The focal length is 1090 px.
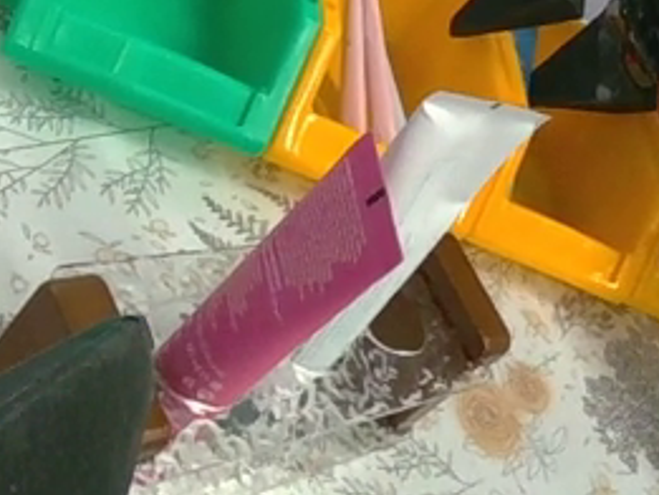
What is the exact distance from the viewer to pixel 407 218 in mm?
350

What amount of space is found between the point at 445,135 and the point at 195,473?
17.0cm

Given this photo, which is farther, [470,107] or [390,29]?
[390,29]

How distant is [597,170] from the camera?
651mm

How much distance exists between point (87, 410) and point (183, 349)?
0.735 feet

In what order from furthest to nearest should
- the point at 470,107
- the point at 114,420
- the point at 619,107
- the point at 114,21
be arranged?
1. the point at 619,107
2. the point at 114,21
3. the point at 470,107
4. the point at 114,420

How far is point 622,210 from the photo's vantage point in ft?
2.05

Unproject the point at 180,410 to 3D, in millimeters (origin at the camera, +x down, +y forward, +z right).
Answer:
(50, 350, -45)

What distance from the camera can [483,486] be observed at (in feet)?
1.65

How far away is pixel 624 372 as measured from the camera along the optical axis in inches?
24.57

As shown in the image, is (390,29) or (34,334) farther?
(390,29)

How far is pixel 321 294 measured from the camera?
1.031 ft

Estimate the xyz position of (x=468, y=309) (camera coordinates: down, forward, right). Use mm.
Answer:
(25, 439, 57)

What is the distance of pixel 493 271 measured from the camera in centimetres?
60.4

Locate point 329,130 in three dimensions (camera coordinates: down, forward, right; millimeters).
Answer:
(-55, 515, 2)

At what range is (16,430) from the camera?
0.370ft

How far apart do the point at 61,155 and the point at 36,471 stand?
14.40 inches

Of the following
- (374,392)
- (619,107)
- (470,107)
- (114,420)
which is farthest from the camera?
(619,107)

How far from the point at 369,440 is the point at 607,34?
27.4 cm

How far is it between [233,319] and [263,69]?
0.20 meters

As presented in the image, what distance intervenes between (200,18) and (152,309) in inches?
7.40

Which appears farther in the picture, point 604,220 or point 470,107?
point 604,220

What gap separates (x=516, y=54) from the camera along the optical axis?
23.18 inches
